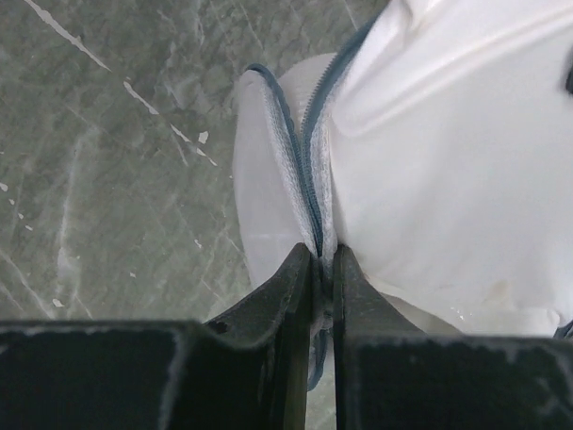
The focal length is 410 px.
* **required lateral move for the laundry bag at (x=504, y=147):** right
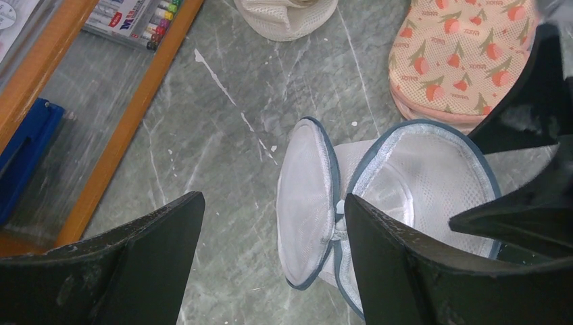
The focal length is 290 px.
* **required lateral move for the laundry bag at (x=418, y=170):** right
